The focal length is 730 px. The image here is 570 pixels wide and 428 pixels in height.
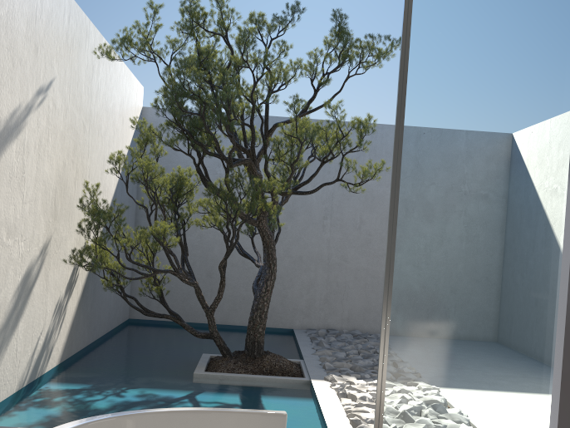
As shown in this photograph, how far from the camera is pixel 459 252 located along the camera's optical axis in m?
3.76

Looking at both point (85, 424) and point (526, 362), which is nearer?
point (85, 424)

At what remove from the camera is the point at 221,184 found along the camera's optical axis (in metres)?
6.15

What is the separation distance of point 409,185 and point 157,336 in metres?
5.37

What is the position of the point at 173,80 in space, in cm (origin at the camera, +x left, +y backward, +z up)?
(88, -584, 105)

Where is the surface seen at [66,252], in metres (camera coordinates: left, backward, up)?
(1.85, -6.19, -0.32)

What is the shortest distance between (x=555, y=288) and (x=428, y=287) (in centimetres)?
66

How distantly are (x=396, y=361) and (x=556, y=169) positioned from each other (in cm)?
128

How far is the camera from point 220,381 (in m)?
6.15

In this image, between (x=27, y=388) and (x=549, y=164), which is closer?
(x=549, y=164)

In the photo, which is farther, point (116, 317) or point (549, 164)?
point (116, 317)

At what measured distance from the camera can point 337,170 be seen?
9.64 metres

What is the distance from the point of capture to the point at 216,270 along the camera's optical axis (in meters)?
9.55

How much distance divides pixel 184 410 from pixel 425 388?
203 centimetres

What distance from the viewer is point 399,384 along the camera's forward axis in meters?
3.73

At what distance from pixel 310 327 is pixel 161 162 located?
290 cm

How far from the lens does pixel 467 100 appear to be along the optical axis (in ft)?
12.4

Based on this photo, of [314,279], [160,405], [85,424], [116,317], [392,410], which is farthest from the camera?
[314,279]

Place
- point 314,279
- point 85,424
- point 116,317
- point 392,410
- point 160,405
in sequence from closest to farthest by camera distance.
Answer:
point 85,424
point 392,410
point 160,405
point 116,317
point 314,279

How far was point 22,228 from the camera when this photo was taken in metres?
5.03

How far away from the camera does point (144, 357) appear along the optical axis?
7004mm

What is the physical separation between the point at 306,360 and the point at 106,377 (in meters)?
2.08

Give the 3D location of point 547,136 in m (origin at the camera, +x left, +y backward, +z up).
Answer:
(-1.35, -3.79, 0.39)
